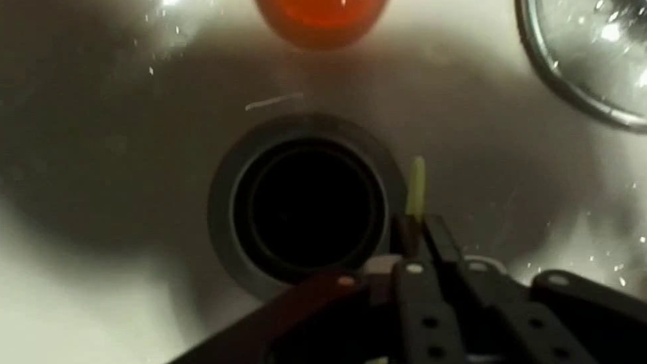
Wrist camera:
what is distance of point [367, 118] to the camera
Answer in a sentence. It's about 10.8 inches away.
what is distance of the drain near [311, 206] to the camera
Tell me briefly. Looks like 10.9 inches.
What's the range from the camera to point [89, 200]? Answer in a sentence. It's about 10.8 inches away.
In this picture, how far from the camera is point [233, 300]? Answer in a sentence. I'd say 10.8 inches.
